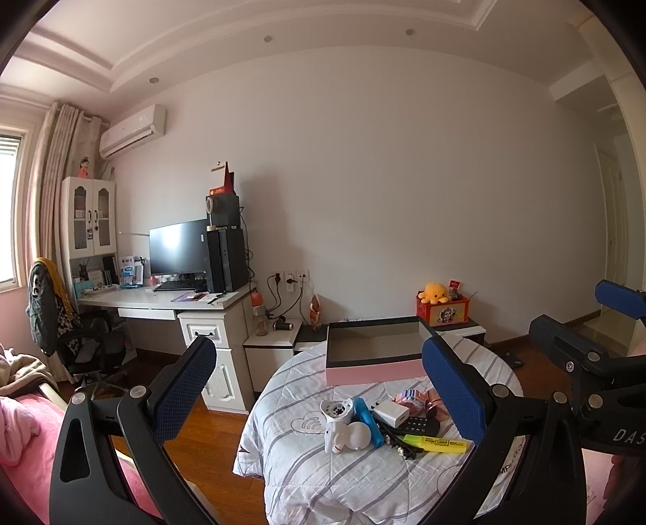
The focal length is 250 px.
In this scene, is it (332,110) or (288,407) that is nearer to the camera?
(288,407)

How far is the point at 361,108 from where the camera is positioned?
147.6 cm

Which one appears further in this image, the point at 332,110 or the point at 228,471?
the point at 332,110

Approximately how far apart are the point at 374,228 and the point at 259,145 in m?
0.976

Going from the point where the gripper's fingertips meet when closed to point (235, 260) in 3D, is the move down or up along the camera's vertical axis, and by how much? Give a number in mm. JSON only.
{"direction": "up", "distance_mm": 67}

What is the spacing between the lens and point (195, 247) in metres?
1.513

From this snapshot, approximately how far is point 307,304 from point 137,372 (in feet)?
5.215

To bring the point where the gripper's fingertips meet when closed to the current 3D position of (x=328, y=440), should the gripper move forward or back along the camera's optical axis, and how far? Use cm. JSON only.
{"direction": "forward", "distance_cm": 16.2}

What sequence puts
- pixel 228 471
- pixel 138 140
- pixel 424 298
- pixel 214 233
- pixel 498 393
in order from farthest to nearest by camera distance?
pixel 138 140
pixel 424 298
pixel 214 233
pixel 228 471
pixel 498 393

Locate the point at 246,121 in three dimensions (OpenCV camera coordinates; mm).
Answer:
(-516, -1053, 1553)

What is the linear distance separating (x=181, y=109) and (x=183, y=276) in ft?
4.664

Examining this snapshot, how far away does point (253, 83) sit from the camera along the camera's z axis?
1515 mm

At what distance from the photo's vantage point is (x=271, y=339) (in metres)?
1.378

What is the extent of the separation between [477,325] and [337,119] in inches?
64.46

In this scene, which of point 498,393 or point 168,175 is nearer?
point 498,393

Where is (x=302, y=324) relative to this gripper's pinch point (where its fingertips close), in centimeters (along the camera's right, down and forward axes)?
(-9.7, 36.2, 151.7)

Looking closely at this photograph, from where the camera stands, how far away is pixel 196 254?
1516 millimetres

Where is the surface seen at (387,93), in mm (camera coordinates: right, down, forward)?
(516, -1255, 1445)

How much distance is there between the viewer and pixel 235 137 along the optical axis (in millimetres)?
1571

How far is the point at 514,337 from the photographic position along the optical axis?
1540 millimetres

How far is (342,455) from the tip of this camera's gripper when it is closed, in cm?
28.4

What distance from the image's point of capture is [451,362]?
0.271 feet

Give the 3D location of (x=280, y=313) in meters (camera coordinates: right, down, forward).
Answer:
(-0.243, 0.325, 1.657)

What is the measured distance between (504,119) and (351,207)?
160.6 cm

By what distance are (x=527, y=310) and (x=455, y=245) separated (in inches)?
37.86

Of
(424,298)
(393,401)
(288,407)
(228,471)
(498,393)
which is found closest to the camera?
(498,393)

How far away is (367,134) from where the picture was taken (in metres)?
1.495
